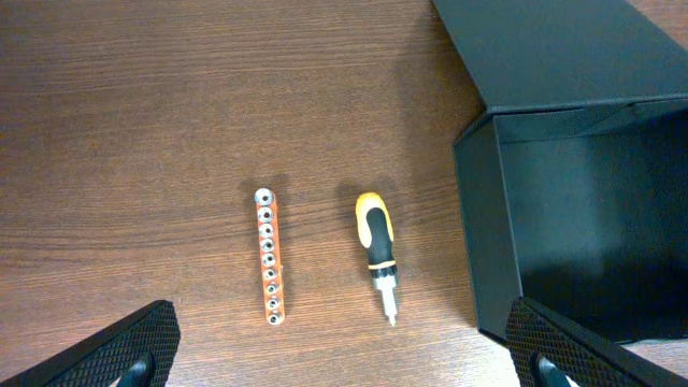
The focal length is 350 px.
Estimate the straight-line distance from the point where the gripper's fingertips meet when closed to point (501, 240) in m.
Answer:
0.214

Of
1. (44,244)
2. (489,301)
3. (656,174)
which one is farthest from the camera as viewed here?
(656,174)

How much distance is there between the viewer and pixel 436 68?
14.23 inches

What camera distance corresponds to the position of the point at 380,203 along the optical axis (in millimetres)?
307

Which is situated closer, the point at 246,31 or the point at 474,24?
the point at 474,24

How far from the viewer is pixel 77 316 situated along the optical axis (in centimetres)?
31.0

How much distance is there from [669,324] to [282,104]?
1.261ft

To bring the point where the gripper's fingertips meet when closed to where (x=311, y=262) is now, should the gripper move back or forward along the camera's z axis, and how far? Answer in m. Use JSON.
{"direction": "forward", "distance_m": 0.230}

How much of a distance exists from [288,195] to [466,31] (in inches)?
9.01

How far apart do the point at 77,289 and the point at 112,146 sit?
0.136 metres

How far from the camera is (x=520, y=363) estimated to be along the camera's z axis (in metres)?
0.089

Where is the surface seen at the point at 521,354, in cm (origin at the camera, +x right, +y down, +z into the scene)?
(4.5, 4.1, 8.9)

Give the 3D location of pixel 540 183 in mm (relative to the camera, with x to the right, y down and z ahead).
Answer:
(193, -11, 344)

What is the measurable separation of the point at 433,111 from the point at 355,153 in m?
0.092

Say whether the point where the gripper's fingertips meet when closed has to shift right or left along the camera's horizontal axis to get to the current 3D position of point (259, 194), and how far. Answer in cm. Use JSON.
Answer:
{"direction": "left", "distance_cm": 7.5}

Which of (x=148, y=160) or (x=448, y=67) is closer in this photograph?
(x=148, y=160)

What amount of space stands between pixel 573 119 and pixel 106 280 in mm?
440

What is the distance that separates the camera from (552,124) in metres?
0.304

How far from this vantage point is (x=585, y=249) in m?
0.335

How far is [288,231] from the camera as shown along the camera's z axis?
329 mm

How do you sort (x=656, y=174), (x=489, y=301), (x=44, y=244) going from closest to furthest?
(x=489, y=301)
(x=44, y=244)
(x=656, y=174)

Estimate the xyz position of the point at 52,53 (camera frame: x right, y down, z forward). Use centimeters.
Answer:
(-29.5, -14.3, 34.8)

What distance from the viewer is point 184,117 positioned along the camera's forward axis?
1.125 ft

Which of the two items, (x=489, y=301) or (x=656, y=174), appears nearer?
(x=489, y=301)

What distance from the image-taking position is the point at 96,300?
1.025 feet

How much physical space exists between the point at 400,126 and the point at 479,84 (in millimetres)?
89

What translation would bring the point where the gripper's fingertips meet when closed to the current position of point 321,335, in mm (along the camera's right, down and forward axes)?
(-20, 94, 220)
